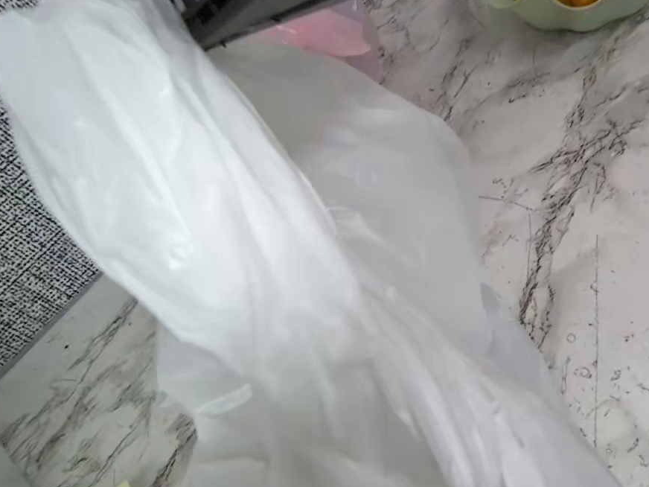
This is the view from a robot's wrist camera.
<question>Compute the depth difference, the point at <592, 322> minus the point at <94, 176>. Give it in cm.</question>
<answer>Just about 14.4 centimetres.</answer>
<question>Give me the depth of the point at <407, 53>. Give it in cm.</question>
<answer>Looks like 50.1 centimetres.</answer>
<question>how much behind the point at <50, 86> is the point at <588, 36>
Give it in cm.</question>
<answer>That's about 26.9 centimetres.</answer>
<question>The point at <60, 434> or the point at <62, 106>, farther from camera?</question>
<answer>The point at <60, 434> is further away.</answer>
<question>How far would I have to move to get from the point at <60, 434> to the point at <592, 322> in a straight line? Give it in cm.</question>
<answer>Best guess: 38.8 centimetres.</answer>
